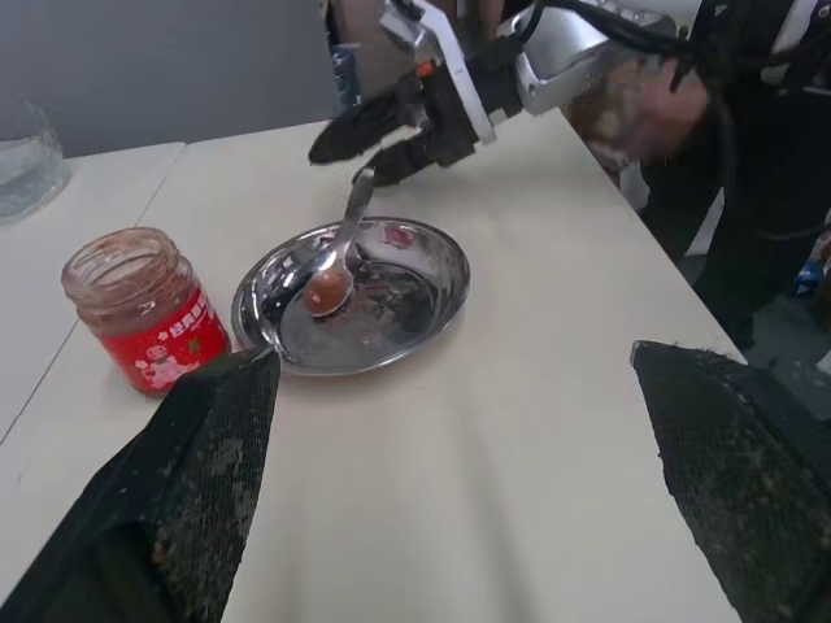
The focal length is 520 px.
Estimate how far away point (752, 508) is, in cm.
6.7
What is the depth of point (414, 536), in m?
0.207
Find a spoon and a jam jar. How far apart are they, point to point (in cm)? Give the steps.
Spoon: at (327, 291), depth: about 31.1 cm
Jam jar: at (136, 292), depth: about 24.1 cm
Gap in the image plane: about 7.8 cm
Depth gap = 31.1 - 24.1 = 7.0 cm
Straight-line distance = sqrt(gap in the image plane^2 + depth gap^2) = sqrt(7.8^2 + 7.0^2) = 10.5 cm
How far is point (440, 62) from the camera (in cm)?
30.7
